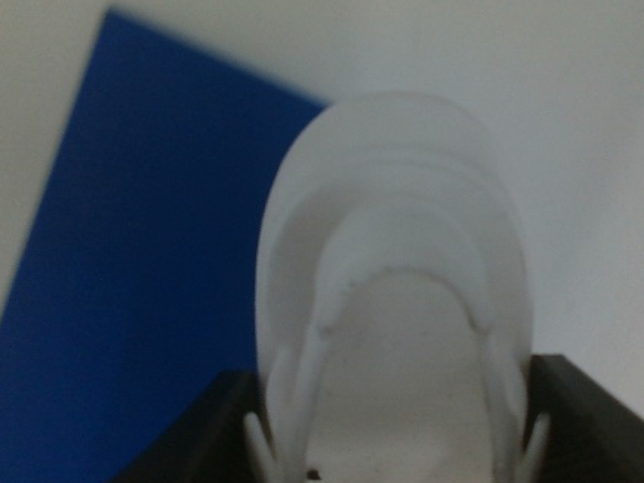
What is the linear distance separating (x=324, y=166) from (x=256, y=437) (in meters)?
0.067

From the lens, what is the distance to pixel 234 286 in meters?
0.186

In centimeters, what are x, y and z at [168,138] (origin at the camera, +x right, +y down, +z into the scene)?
(-4.0, -2.7, 18.0)

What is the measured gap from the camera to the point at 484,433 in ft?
0.361

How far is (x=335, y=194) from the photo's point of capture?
0.136m

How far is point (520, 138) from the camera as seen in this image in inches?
6.97

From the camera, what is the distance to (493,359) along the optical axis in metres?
0.117

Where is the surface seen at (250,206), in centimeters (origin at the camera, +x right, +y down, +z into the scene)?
(-1.9, -0.9, 18.2)

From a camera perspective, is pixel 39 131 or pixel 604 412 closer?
pixel 604 412

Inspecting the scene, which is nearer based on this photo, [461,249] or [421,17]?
[461,249]

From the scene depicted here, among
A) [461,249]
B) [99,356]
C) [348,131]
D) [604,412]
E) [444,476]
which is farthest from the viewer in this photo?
[99,356]

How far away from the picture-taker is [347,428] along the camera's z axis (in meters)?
0.108

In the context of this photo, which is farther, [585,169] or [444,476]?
[585,169]

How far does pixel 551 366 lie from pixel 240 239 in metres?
0.099

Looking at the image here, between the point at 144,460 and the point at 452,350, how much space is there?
50mm

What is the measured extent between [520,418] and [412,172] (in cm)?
6.6

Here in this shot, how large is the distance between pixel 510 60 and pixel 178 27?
0.086m

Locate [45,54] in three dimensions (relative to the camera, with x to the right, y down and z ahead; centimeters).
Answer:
(-6.9, -4.7, 17.6)

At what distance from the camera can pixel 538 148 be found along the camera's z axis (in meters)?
0.177

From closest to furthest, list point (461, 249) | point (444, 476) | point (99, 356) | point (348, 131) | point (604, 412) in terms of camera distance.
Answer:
point (604, 412)
point (444, 476)
point (461, 249)
point (348, 131)
point (99, 356)

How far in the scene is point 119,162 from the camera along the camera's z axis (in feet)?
0.594

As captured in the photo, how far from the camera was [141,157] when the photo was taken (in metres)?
0.181

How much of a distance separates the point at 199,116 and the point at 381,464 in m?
0.107
